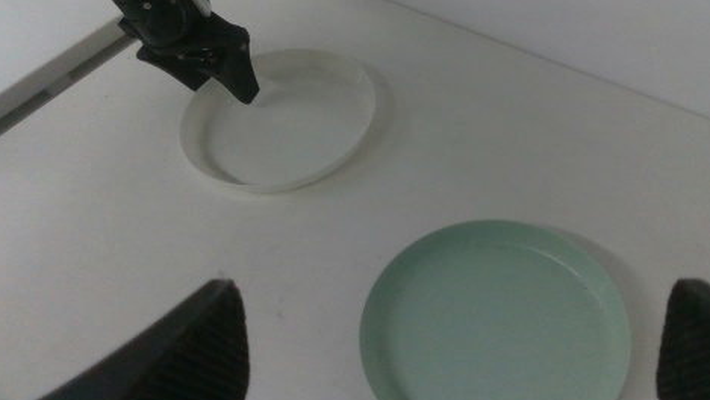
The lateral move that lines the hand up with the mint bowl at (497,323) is 49 millimeters to the right.
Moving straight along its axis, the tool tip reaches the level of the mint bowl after 322 millimeters.
